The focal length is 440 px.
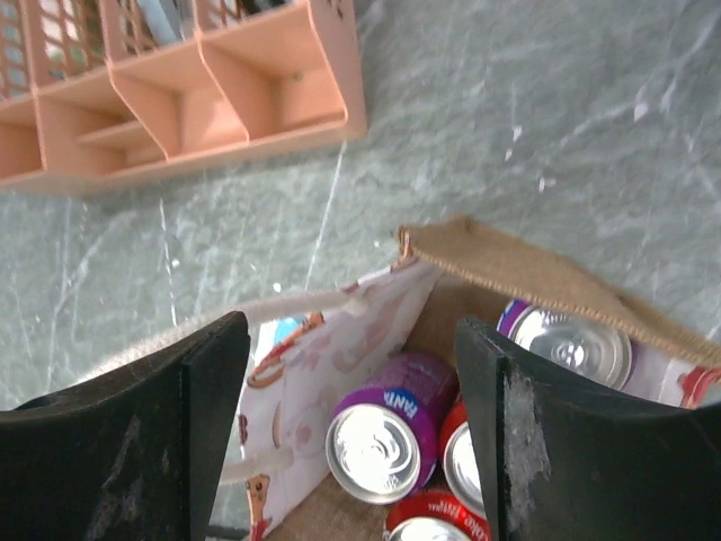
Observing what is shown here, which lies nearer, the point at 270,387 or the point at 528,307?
the point at 528,307

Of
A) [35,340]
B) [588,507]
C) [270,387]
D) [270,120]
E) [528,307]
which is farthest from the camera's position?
[35,340]

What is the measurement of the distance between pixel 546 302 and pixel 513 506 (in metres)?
0.095

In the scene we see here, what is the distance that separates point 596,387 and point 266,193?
13.24 inches

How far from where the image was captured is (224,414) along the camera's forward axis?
125mm

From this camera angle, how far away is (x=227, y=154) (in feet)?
1.172

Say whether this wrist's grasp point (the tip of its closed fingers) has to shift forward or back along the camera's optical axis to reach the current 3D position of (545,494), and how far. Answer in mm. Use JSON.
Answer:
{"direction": "back", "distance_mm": 72}

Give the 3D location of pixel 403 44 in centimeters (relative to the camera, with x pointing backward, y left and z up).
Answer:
(-33.6, -2.7, 17.0)

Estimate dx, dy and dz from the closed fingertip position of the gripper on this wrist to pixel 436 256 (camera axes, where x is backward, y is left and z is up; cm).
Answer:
(-4.1, -3.2, 2.1)

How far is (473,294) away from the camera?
1.071 ft

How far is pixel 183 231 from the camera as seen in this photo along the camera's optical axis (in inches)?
16.29

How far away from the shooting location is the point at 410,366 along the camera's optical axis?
29.0cm

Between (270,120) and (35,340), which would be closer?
(270,120)

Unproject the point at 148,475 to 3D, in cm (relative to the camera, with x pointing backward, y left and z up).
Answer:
(-8.0, 4.0, -3.8)

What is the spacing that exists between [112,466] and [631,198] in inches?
12.59

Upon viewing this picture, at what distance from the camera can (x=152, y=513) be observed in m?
0.082

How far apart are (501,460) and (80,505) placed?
0.082 metres

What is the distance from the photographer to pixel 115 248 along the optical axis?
44.2 centimetres

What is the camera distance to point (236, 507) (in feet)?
1.350

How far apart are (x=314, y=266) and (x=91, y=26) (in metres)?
0.299

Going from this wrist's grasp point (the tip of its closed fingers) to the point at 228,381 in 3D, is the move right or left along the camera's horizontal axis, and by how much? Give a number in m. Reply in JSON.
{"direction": "left", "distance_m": 0.037}

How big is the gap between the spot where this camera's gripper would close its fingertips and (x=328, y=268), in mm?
220

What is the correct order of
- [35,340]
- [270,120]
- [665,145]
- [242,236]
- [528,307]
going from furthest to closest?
[35,340] > [242,236] > [270,120] > [665,145] > [528,307]

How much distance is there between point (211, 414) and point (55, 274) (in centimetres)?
46.8

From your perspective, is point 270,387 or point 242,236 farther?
point 242,236

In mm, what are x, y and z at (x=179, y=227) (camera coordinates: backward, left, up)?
(-414, 178, 38)

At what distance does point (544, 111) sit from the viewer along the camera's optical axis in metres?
0.307
